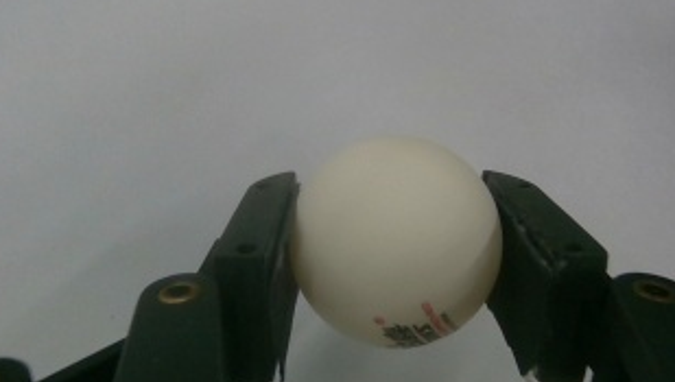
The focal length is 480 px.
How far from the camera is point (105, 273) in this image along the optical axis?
14.4 cm

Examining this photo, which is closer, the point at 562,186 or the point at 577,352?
the point at 577,352

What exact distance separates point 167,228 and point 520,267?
11.8 cm

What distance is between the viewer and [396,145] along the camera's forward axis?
0.077 m

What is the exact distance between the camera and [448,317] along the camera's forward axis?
0.232ft

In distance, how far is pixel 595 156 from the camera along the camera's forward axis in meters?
0.193

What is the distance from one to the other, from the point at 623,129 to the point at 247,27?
0.555 ft

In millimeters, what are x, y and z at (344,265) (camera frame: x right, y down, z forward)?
(1, 11, 71)

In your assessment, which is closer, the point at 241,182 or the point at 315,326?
the point at 315,326

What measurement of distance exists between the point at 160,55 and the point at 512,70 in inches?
5.96

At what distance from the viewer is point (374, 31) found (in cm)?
21.3

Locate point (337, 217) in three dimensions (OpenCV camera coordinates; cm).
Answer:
(0.0, 0.4, 7.3)

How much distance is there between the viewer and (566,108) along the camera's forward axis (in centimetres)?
20.5

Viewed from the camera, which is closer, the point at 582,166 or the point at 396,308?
the point at 396,308

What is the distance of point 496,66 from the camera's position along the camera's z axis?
21.2cm

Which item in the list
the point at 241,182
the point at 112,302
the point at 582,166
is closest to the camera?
the point at 112,302

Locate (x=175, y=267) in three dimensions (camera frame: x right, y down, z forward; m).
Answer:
(-0.050, 0.024, 0.148)

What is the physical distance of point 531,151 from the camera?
0.190 m

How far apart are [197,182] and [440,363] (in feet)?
0.323

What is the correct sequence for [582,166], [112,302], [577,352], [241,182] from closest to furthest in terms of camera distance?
[577,352], [112,302], [241,182], [582,166]

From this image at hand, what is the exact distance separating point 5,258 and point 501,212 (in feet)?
0.468

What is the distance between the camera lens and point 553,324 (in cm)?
6.3

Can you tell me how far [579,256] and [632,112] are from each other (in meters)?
0.184
